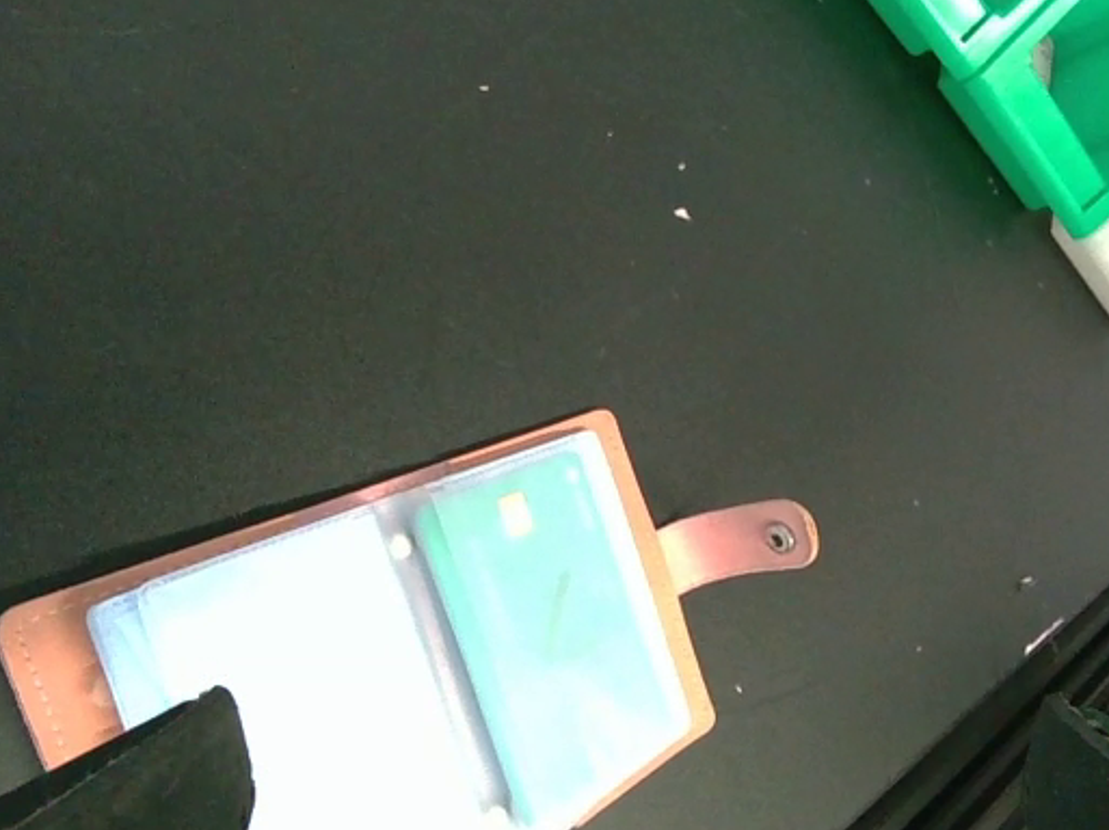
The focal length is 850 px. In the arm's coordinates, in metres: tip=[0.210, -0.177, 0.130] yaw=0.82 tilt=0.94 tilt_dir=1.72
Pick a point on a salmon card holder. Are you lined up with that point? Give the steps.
Salmon card holder: at (450, 649)
Going straight down, the gripper lands at: (293, 704)
Offset right in the picture ≈ 0.036 m
Offset up in the picture ≈ 0.013 m
Picture right, in the arm's axes = (cos(yaw), sin(yaw)) = (cos(0.82), sin(0.82)) = (0.682, 0.731)
Picture up, in the arm's axes = (-sin(yaw), cos(yaw)) = (-0.731, 0.682)
Move = offset right * picture right + offset up * picture up = 0.036 * (0.682, 0.731) + 0.013 * (-0.731, 0.682) = (0.015, 0.035) m
Goal = tip + move = (0.210, -0.177) + (0.015, 0.035) = (0.225, -0.142) m
Distance to move = sqrt(0.015^2 + 0.035^2) = 0.038 m
Lined up (within 0.02 m)? 0.038 >= 0.02, so no
